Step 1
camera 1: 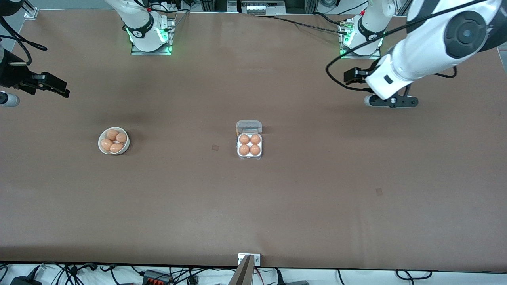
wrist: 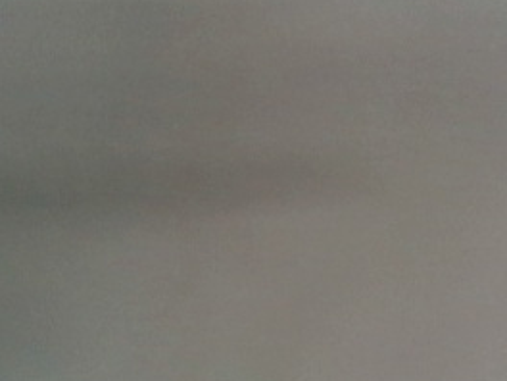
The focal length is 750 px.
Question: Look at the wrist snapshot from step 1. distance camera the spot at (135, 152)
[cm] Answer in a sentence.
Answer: The depth of the spot at (135, 152) is 52.9 cm.

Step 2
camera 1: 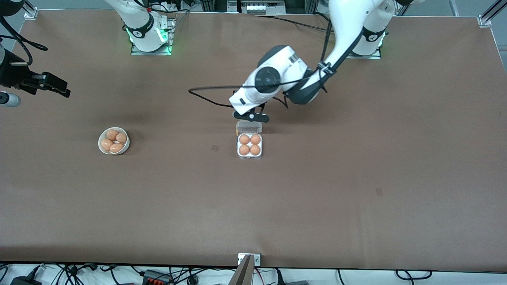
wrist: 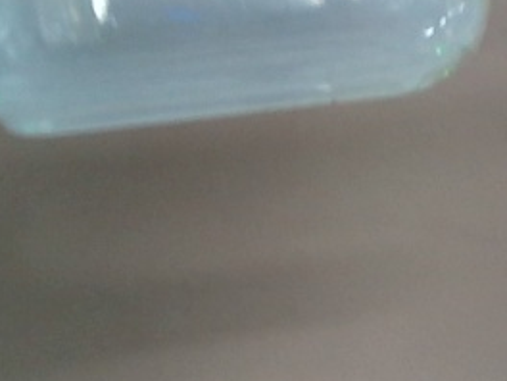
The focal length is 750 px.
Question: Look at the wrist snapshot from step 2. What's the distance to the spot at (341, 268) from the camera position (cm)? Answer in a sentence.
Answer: Measured from the camera, the spot at (341, 268) is 29.6 cm away.

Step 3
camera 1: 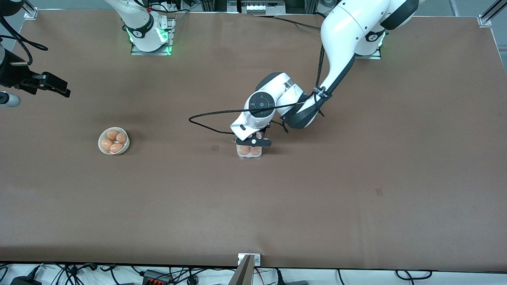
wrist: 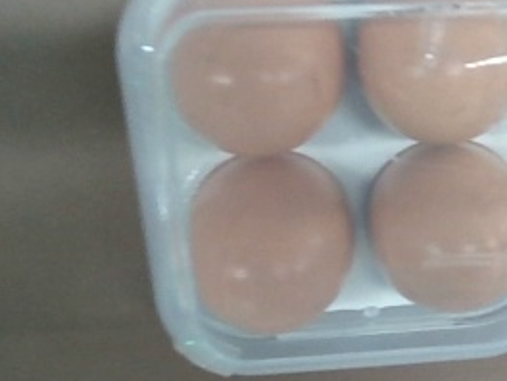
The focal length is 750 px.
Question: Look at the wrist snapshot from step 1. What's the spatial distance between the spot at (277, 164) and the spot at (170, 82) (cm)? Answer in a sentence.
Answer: Measured in 3D, the distance from the spot at (277, 164) to the spot at (170, 82) is 9.0 cm.

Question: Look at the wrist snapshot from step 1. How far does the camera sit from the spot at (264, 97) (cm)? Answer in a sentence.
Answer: From the look of it, the spot at (264, 97) is 50.4 cm from the camera.

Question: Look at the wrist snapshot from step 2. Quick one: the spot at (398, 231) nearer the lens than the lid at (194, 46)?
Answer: No

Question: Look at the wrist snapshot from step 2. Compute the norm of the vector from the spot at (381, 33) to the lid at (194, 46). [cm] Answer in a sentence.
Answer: The direct distance between the spot at (381, 33) and the lid at (194, 46) works out to 3.2 cm.

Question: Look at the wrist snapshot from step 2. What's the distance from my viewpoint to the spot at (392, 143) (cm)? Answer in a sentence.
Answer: The distance from the camera to the spot at (392, 143) is 27.6 cm.

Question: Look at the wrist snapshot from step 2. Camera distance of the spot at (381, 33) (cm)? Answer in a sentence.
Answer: From the lens, the spot at (381, 33) is about 12.8 cm away.

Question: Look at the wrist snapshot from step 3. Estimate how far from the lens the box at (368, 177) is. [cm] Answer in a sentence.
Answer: In camera coordinates, the box at (368, 177) has a depth of 18.9 cm.

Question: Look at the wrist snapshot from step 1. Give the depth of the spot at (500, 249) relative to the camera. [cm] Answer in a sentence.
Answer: Looking through the camera, the spot at (500, 249) is about 53.9 cm away.

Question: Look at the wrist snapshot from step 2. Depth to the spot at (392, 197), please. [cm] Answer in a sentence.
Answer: Measured from the camera, the spot at (392, 197) is 28.5 cm away.

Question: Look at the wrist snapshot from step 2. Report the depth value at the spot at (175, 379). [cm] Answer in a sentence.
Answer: The camera sees the spot at (175, 379) at a depth of 31.1 cm.

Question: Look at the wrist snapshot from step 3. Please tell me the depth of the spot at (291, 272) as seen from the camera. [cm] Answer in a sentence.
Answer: From the lens, the spot at (291, 272) is about 17.4 cm away.

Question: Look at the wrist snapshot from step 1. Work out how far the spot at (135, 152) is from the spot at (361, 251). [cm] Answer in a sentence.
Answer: A straight line from the spot at (135, 152) to the spot at (361, 251) would be 17.5 cm long.

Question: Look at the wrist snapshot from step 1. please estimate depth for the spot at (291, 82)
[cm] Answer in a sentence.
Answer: The picture puts the spot at (291, 82) at a depth of 49.8 cm.

